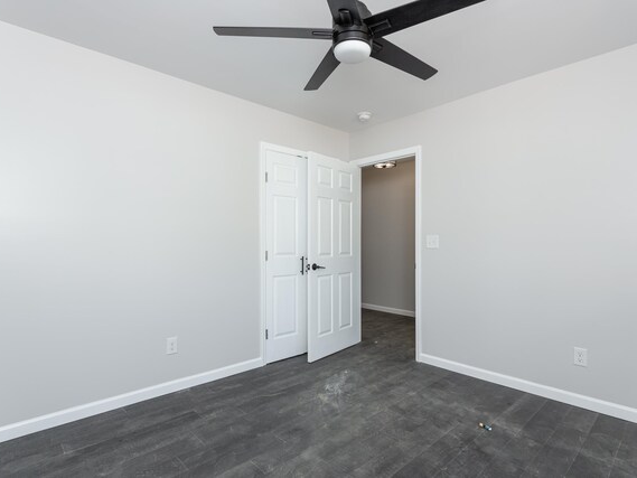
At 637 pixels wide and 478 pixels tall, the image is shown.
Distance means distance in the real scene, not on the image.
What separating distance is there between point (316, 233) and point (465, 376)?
2001 mm

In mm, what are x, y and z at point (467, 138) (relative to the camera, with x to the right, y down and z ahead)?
(1438, -971, 3134)

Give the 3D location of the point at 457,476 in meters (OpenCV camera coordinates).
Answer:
(0.74, 1.27, 1.74)

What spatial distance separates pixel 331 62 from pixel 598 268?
2.42 m

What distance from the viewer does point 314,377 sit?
3044 millimetres

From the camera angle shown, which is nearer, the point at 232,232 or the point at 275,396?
the point at 275,396

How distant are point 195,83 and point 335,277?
234 cm

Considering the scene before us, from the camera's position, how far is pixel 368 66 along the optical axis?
257 centimetres

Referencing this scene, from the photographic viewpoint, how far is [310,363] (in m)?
3.40

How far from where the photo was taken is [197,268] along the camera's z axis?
299 cm

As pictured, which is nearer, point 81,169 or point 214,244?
point 81,169

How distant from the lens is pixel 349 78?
108 inches

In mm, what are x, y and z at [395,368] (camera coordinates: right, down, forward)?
(762, 1275, 3224)

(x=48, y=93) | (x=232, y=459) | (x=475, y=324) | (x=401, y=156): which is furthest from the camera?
(x=401, y=156)

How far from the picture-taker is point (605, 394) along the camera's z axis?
2.33 meters

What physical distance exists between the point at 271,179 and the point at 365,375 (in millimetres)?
2135

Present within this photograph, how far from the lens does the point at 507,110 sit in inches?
113

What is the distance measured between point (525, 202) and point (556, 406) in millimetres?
1621

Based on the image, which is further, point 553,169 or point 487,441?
point 553,169

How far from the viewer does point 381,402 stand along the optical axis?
8.38ft

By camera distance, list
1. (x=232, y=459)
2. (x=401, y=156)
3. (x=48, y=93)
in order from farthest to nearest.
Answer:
(x=401, y=156) → (x=48, y=93) → (x=232, y=459)

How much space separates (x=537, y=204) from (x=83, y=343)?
3663 mm

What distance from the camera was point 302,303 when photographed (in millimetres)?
3679
